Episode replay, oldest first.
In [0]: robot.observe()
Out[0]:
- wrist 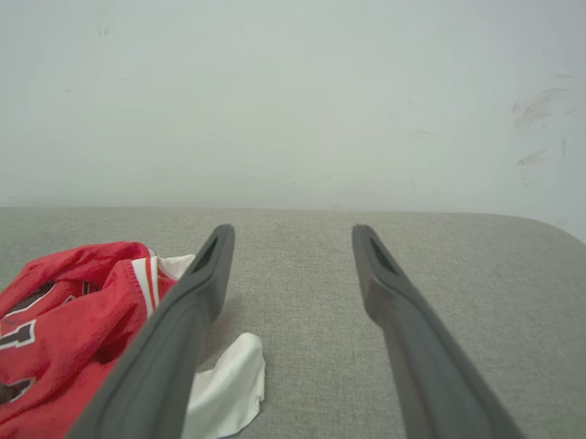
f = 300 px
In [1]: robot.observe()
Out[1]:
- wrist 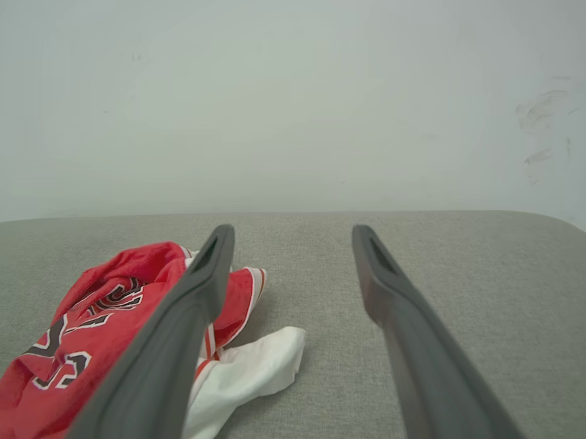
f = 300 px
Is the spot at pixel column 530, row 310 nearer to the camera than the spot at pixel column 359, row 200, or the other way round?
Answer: The spot at pixel column 530, row 310.
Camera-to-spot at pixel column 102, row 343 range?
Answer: About 7.1 inches.
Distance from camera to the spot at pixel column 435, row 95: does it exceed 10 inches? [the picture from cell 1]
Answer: Yes.
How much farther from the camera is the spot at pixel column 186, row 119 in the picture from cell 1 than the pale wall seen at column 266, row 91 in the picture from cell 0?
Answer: 3.2 inches.
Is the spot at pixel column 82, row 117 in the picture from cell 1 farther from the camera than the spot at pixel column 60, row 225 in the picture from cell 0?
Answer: Yes.
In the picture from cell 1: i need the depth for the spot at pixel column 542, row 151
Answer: About 21.9 inches.
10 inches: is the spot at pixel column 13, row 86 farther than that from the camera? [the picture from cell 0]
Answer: Yes.
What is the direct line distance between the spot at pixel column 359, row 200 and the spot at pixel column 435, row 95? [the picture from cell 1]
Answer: About 9.6 inches.
